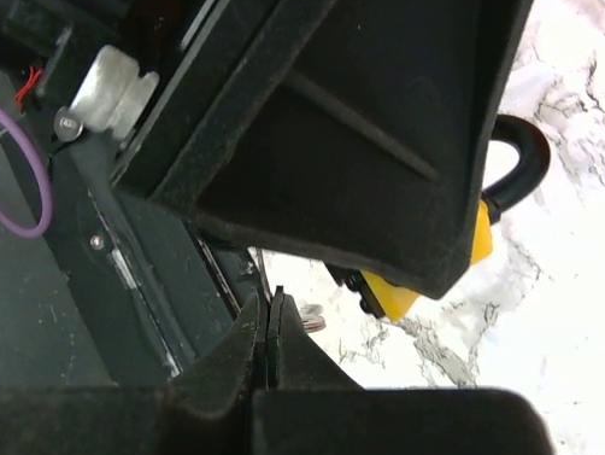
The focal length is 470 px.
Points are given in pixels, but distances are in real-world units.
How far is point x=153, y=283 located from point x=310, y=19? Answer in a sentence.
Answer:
They're about 13.5 in apart.
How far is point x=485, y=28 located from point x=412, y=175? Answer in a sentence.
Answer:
They're about 1.0 in apart.
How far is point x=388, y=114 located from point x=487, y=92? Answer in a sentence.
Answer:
They're about 0.8 in apart.
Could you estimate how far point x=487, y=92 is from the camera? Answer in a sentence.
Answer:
It's roughly 3.2 in from the lens.
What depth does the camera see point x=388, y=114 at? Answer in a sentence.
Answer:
Its depth is about 3.0 in.
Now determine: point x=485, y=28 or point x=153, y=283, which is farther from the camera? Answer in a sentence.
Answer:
Point x=153, y=283 is farther.
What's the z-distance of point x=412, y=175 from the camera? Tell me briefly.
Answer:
Maybe 3.5 in.
